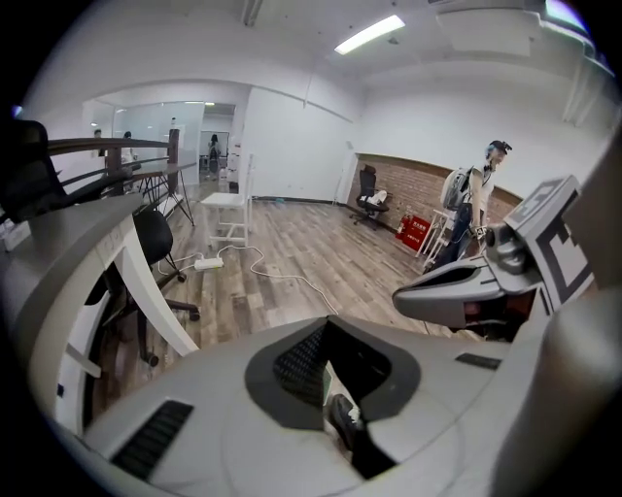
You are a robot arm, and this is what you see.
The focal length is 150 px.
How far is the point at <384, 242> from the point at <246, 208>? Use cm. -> 196.2
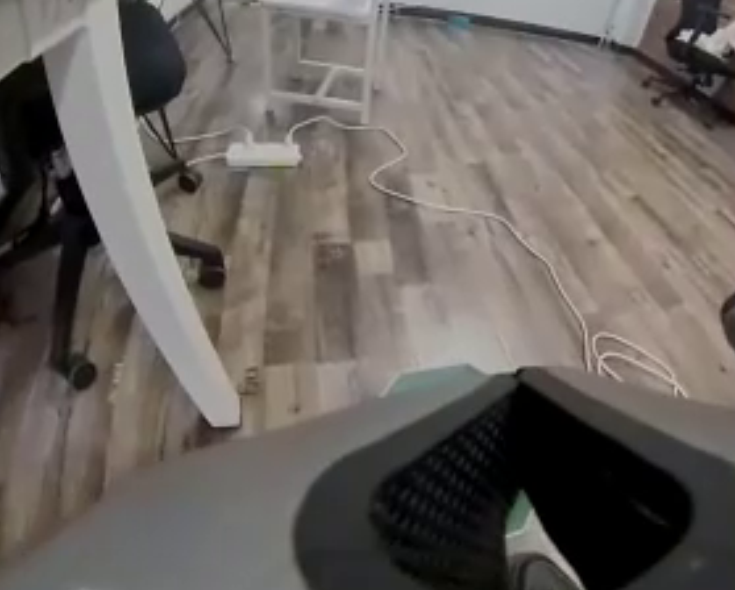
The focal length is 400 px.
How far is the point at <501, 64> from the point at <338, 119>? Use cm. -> 125.7
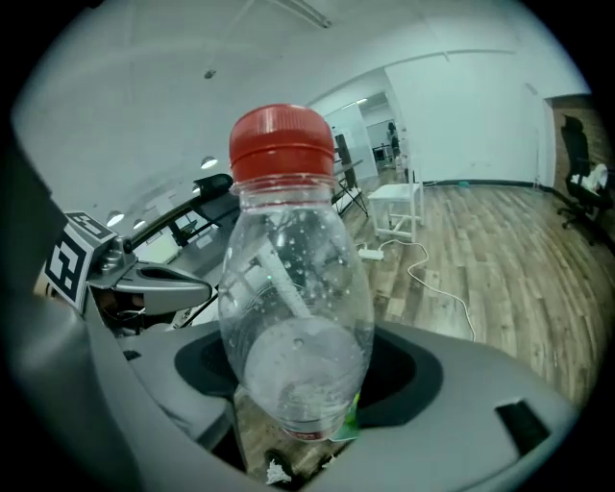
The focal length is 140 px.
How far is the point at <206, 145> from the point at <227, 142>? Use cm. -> 62.7
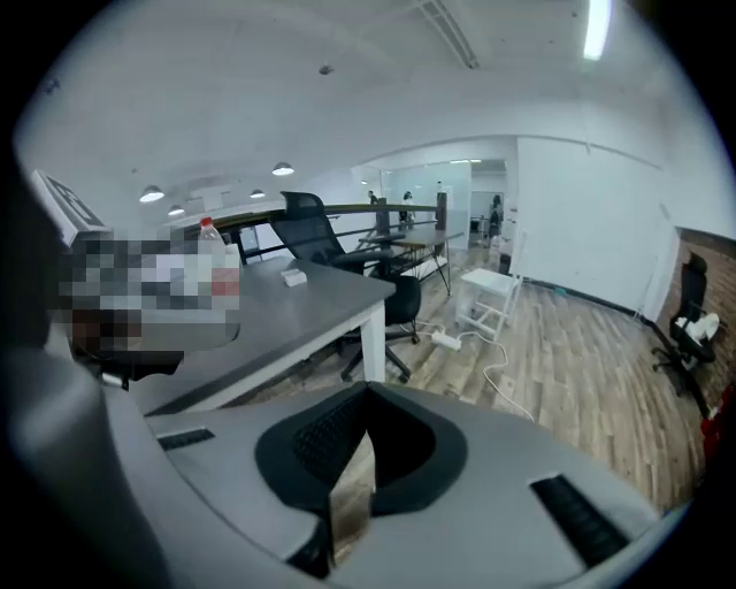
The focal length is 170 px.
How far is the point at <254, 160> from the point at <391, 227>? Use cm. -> 431.8
